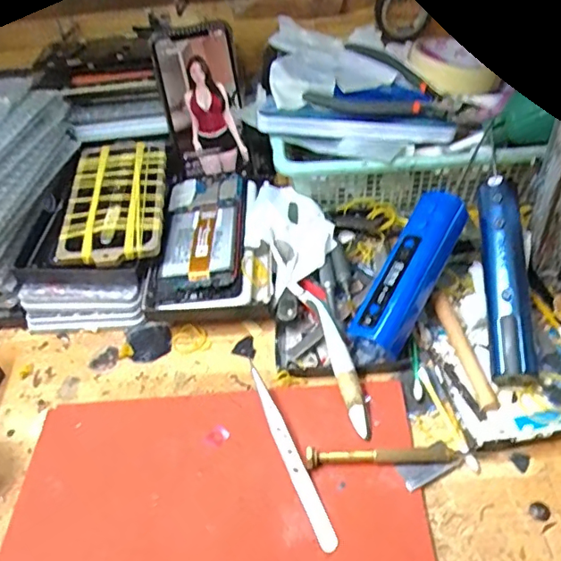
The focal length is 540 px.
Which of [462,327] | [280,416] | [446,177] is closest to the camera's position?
[280,416]

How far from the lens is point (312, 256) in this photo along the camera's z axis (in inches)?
17.16

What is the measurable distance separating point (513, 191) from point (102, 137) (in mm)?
347

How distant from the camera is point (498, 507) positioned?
31.8 cm

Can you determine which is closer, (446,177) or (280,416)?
(280,416)

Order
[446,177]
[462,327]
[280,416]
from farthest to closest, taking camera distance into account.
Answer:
[446,177] > [462,327] > [280,416]

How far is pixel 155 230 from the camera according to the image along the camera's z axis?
1.422 feet

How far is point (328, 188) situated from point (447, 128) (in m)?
0.119

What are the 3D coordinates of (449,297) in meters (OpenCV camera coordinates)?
(0.132, 0.013, 0.425)

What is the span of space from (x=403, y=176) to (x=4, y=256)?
1.067 ft

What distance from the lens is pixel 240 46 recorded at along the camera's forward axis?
52.4 cm

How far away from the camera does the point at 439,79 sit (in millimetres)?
492

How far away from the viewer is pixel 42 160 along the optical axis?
443 millimetres

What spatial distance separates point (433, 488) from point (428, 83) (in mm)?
342

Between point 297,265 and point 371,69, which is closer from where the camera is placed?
point 297,265

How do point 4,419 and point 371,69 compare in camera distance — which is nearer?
point 4,419

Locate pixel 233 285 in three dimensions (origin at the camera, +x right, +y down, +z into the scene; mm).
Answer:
(-35, 4, 411)

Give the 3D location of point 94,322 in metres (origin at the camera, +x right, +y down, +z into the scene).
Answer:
(-0.150, 0.034, 0.437)

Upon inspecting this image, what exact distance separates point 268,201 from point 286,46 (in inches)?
6.00

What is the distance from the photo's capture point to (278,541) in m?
0.313

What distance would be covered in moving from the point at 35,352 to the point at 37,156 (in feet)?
0.515

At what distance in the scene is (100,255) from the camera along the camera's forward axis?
411mm

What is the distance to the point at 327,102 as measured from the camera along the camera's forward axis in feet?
1.562
